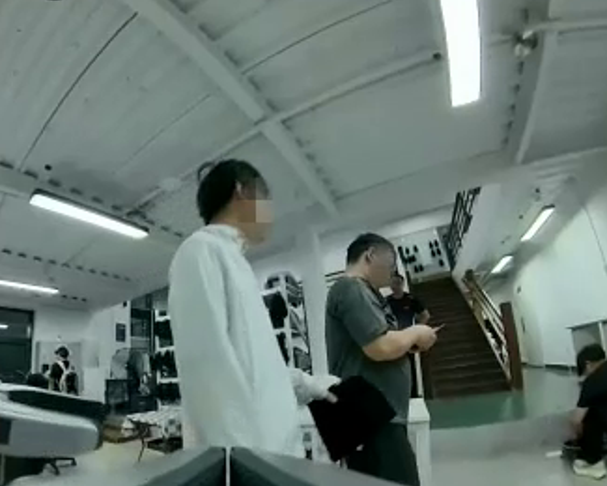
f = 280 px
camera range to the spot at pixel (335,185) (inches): 130.7
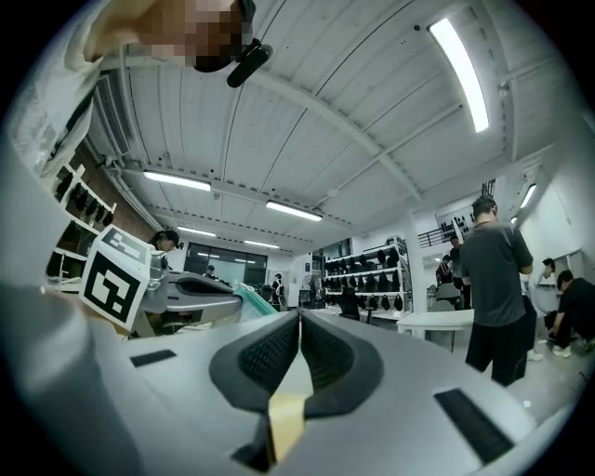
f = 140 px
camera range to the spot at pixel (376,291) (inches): 97.5
